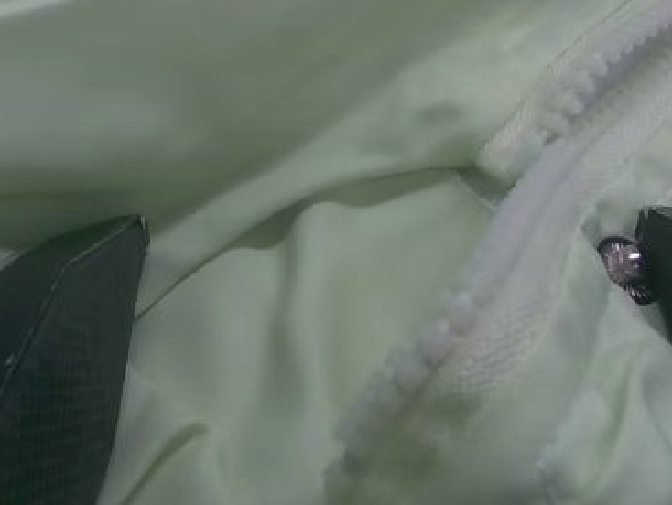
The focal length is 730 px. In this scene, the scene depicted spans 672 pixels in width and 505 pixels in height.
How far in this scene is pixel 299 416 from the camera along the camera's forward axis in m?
0.084

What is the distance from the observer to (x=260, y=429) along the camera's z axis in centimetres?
8.5

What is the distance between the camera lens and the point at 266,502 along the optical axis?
0.080 metres

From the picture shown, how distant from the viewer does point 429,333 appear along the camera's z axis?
74 mm

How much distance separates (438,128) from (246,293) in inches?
1.33

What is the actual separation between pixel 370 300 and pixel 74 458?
0.038m

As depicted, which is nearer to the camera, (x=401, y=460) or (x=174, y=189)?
(x=401, y=460)

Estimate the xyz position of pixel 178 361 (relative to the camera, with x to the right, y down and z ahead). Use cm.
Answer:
(-2.0, 1.4, 9.3)

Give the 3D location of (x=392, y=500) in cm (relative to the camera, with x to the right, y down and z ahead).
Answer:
(0.6, 2.5, 7.4)

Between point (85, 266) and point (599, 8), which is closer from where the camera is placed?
point (85, 266)

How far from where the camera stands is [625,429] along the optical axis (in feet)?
0.235

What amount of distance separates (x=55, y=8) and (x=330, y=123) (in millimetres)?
39

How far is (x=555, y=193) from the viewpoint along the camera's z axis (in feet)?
0.294

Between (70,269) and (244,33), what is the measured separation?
3.7cm

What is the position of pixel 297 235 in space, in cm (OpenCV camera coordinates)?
(-0.5, -0.2, 9.8)

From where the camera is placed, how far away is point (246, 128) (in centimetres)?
9.5

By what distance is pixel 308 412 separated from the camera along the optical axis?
0.084m

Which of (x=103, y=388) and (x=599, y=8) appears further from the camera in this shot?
(x=599, y=8)

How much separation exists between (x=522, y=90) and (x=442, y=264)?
26 millimetres

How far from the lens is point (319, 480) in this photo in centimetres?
7.9

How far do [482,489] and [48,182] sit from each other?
5.9 cm
